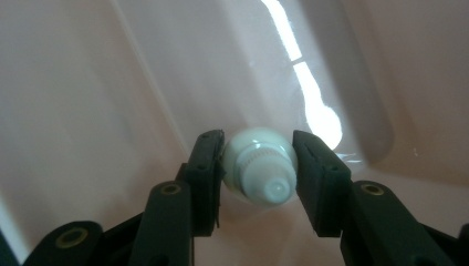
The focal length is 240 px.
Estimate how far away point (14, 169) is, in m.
0.179
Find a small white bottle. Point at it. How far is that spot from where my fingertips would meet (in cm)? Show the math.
Where the fingertips would meet: pixel (252, 151), depth ~ 11.2 cm
Small white bottle: pixel (259, 162), depth ~ 7.9 cm
Forward = object depth - fingertip depth = 7.9 - 11.2 = -3.3 cm
Right of the fingertips ~ 0.0 cm
Down from the fingertips ~ 0.1 cm
Distance = sqrt(forward**2 + right**2 + down**2) = sqrt((-3.3)**2 + 0.0**2 + 0.1**2) = 3.3 cm
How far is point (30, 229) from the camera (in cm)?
18.4
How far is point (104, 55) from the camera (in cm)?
16.9
